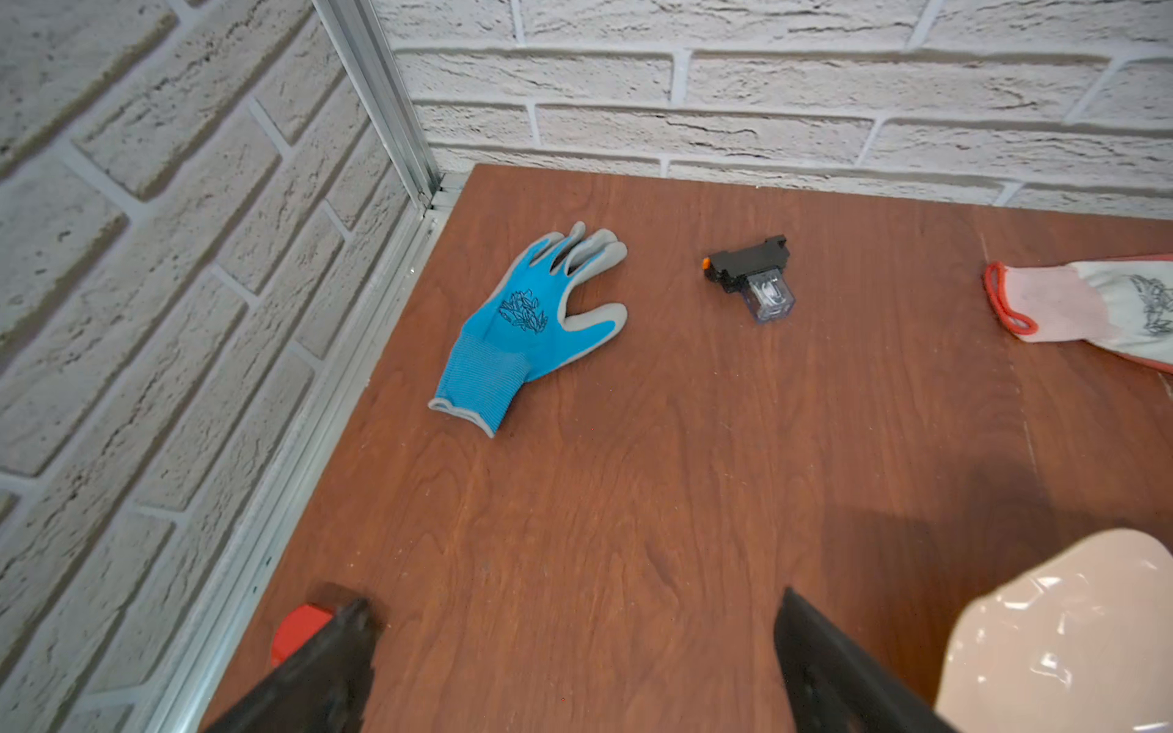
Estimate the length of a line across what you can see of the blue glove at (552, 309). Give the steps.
Real size ≈ 20.9 cm
Opposite edges: (449, 413), (620, 242)
Apparent size = √((620 - 449)² + (413 - 242)²) = 242 px
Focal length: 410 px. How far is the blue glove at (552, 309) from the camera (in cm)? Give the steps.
Depth = focal length × real size / apparent size = 410 × 20.9 / 242 = 35.4 cm
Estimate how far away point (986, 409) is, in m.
0.309
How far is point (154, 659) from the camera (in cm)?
31.0
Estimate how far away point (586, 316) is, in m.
0.361
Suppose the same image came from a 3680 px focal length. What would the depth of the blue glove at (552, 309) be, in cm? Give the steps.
Depth = focal length × real size / apparent size = 3680 × 20.9 / 242 = 317.8 cm
